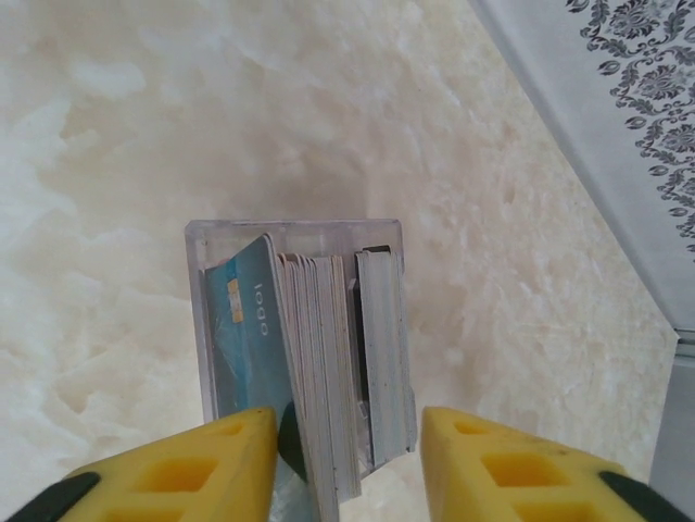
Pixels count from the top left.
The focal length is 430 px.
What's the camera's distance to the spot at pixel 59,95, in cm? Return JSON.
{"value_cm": 15.6}
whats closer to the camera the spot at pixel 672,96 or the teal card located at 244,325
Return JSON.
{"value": "teal card located at 244,325"}
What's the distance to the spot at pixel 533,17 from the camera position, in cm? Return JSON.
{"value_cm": 32.3}
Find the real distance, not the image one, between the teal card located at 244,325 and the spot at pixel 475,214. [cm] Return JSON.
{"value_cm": 22.4}
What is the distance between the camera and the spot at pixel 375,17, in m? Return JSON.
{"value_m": 0.248}
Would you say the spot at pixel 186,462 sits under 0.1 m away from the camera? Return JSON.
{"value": true}
